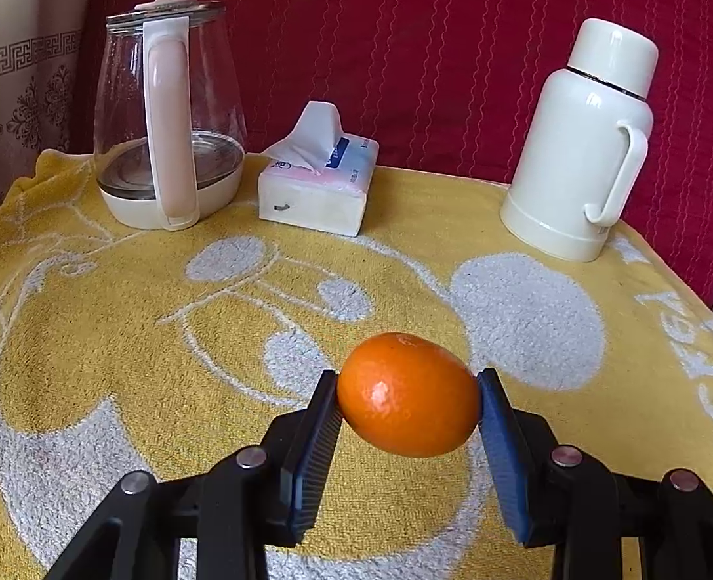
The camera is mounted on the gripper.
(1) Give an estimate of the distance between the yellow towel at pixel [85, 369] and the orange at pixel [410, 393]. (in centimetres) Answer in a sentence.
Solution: Taking depth into account, the yellow towel at pixel [85, 369] and the orange at pixel [410, 393] are 20.4 centimetres apart.
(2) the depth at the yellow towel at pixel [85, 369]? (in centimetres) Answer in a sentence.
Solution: The z-distance from the camera to the yellow towel at pixel [85, 369] is 19.9 centimetres.
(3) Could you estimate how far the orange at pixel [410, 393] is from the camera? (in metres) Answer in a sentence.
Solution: In camera coordinates, the orange at pixel [410, 393] has a depth of 0.101 metres.
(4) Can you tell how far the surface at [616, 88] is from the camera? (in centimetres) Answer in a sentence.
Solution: The surface at [616, 88] has a depth from the camera of 28.2 centimetres.
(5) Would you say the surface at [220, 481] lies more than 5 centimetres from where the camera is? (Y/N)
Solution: Y
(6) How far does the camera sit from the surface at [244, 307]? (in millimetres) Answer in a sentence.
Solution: The depth of the surface at [244, 307] is 255 millimetres.
